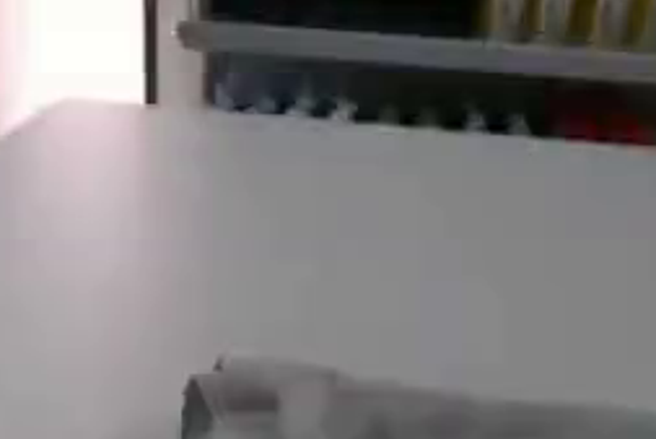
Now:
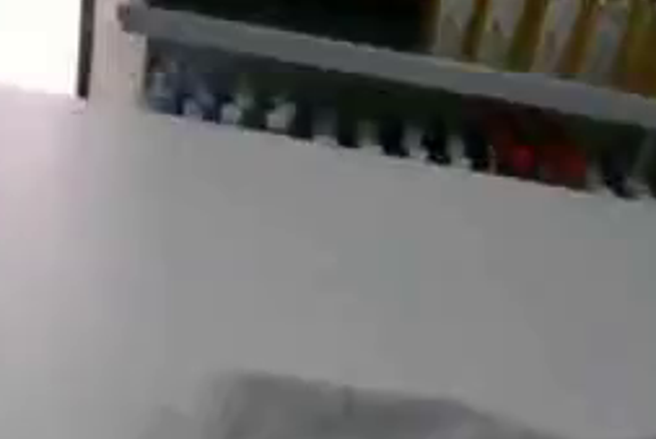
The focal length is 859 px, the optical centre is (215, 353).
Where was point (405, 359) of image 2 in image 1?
[491, 300]
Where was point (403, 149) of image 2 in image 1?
[464, 127]
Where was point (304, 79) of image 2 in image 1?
[362, 76]
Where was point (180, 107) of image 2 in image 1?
[243, 111]
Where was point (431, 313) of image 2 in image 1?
[511, 261]
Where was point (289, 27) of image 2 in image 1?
[344, 27]
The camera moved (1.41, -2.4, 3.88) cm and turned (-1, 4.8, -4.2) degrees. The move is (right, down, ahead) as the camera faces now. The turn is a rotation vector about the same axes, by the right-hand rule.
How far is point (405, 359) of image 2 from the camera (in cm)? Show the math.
Match in image 1: (491, 300)
Lens distortion: small
Without the rotation = (491, 300) rotated by (1, -4.8, 4.2) degrees = (417, 304)
Shift in y = 304 - 359 = -55 px
Pixels from centre = 304 - 353 = -49 px
Depth = (focal length * move down - pixels from centre * move ahead) / shift = (859 * (-2.4) - (-49) * 3.88) / (-55) = (-2061.6 - (-190.12)) / (-55) = -1871.48 / (-55) = 34.0 cm
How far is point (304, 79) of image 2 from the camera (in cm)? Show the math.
Match in image 1: (362, 76)
Lens distortion: small
Without the rotation = (362, 76) rotated by (1, -4.8, 4.2) degrees = (310, 72)
Shift in y = 72 - 79 = -7 px, too small to triangulate
Depth ~ 145.3 cm
